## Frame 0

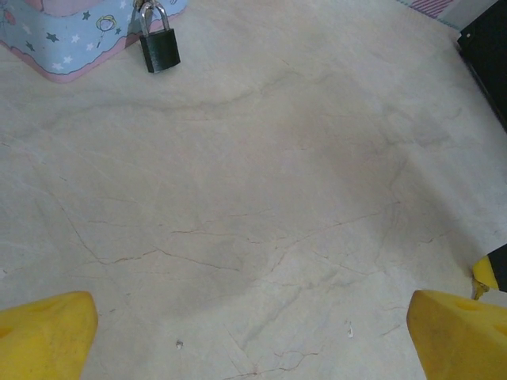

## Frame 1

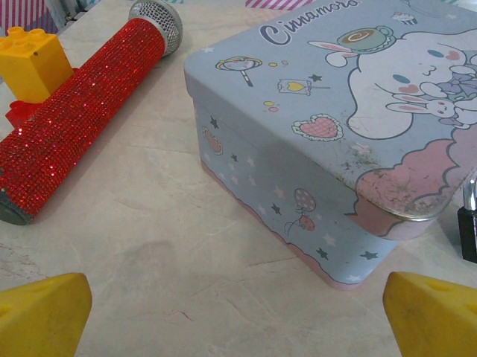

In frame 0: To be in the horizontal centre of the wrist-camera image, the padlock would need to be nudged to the right.
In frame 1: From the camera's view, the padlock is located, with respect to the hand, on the right.
